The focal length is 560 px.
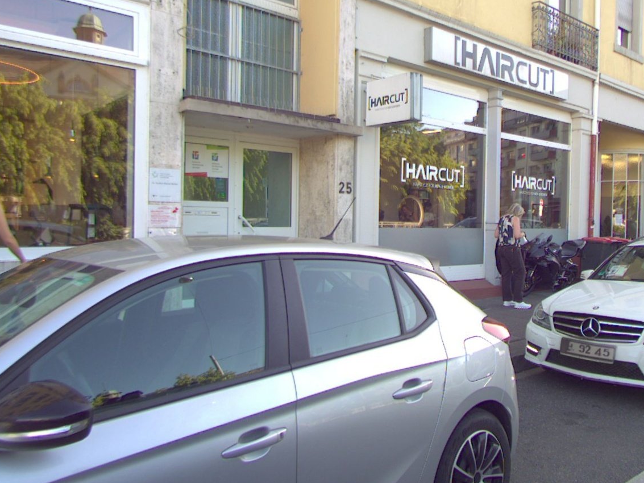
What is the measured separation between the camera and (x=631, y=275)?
19.9 feet

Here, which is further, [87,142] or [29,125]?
[29,125]

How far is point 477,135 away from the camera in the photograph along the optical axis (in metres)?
10.1

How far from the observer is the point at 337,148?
7.70 meters

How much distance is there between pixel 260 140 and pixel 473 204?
4.25 m

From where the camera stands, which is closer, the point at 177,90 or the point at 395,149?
the point at 177,90

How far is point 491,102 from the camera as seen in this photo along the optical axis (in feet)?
32.4

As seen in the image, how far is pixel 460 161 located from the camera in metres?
10.1

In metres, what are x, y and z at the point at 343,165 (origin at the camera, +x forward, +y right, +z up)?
(7.75, 0.31, 1.01)

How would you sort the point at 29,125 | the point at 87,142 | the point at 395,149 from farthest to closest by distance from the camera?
the point at 395,149 > the point at 29,125 > the point at 87,142

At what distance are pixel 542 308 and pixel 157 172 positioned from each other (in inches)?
169

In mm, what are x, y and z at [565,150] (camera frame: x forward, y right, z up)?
(11811, 5282, 1896)

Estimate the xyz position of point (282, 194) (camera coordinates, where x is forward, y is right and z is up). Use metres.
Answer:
(8.78, -0.61, 0.71)

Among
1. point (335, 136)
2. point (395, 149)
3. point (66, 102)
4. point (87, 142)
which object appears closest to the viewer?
point (335, 136)

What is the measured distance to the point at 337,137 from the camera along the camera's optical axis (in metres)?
7.68

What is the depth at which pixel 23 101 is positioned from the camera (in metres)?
12.1

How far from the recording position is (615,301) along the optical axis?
4.97m

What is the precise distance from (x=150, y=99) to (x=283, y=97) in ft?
9.33

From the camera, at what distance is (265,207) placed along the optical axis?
30.7 ft

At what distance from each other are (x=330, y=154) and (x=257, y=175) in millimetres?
2064

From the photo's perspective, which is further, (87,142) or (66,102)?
(66,102)

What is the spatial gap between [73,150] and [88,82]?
3.92 feet

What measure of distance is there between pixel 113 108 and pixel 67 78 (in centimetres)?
246
